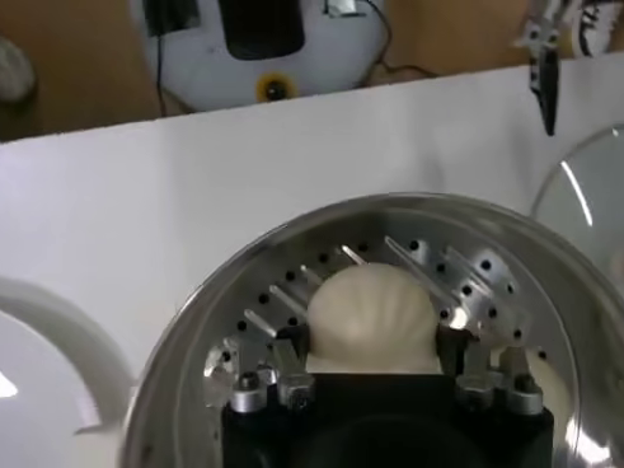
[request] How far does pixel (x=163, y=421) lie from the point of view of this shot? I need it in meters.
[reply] That's 0.257 m.
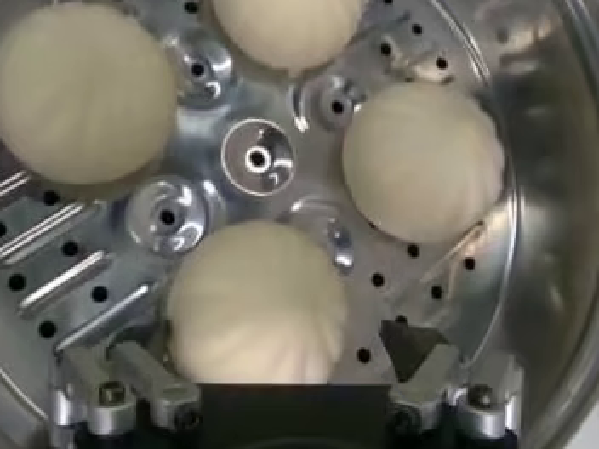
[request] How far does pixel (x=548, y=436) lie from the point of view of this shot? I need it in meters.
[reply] That's 0.243 m.
